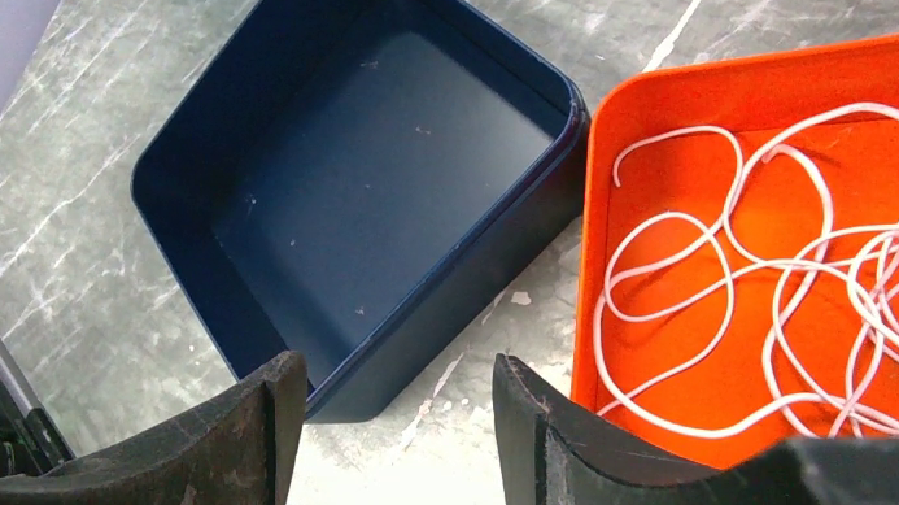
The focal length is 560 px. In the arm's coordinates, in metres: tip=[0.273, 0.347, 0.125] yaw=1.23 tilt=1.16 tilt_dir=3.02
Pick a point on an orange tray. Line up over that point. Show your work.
Orange tray: at (751, 95)
Where the gripper would land: (522, 394)
Gap right in the picture ≈ 0.098 m
Gap up in the picture ≈ 0.098 m
Picture right, in the arm's axes = (cos(yaw), sin(yaw)) = (cos(1.23), sin(1.23)) = (0.334, 0.942)
Picture up, in the arm's axes = (-sin(yaw), cos(yaw)) = (-0.942, 0.334)
Move = gap right × picture right + gap up × picture up = 0.098 × (0.334, 0.942) + 0.098 × (-0.942, 0.334) = (-0.060, 0.125) m
Goal = tip + move = (0.273, 0.347) + (-0.060, 0.125) = (0.213, 0.472) m
Distance to move = √((-0.060)² + 0.125²) = 0.139 m
Lined up before moving (within 0.02 m)? 0.139 ≥ 0.02, so no
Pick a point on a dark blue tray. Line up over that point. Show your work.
Dark blue tray: at (358, 182)
Where the gripper would land: (522, 394)
Gap right in the picture ≈ -0.087 m
Gap up in the picture ≈ 0.116 m
Picture right, in the arm's axes = (cos(yaw), sin(yaw)) = (cos(1.23), sin(1.23)) = (0.334, 0.942)
Picture up, in the arm's axes = (-sin(yaw), cos(yaw)) = (-0.942, 0.334)
Move = gap right × picture right + gap up × picture up = -0.087 × (0.334, 0.942) + 0.116 × (-0.942, 0.334) = (-0.138, -0.043) m
Goal = tip + move = (0.273, 0.347) + (-0.138, -0.043) = (0.135, 0.304) m
Distance to move = √((-0.138)² + (-0.043)²) = 0.145 m
Lined up before moving (within 0.02 m)? 0.145 ≥ 0.02, so no
